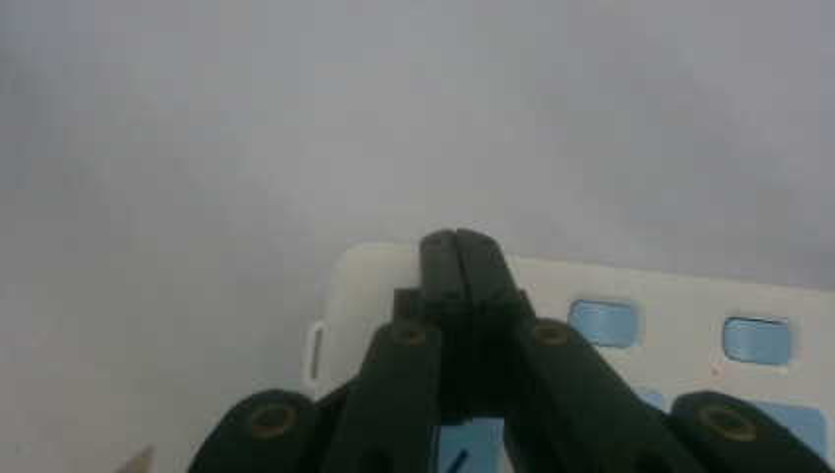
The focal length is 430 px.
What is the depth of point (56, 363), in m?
0.14
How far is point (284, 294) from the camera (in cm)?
14.5
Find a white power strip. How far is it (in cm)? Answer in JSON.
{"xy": [688, 322], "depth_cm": 11.6}
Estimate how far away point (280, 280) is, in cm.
14.5
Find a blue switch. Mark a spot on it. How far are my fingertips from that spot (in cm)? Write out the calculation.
Where the fingertips would meet: pixel (450, 261), depth ≈ 11.2 cm
Blue switch: pixel (603, 320), depth ≈ 11.6 cm
Forward = object depth - fingertip depth = 11.6 - 11.2 = 0.4 cm
Right of the fingertips ≈ 4.2 cm
Down from the fingertips ≈ 1.6 cm
Straight-line distance = √(forward² + right² + down²) = √(0.4² + 4.2² + 1.6²) = 4.5 cm
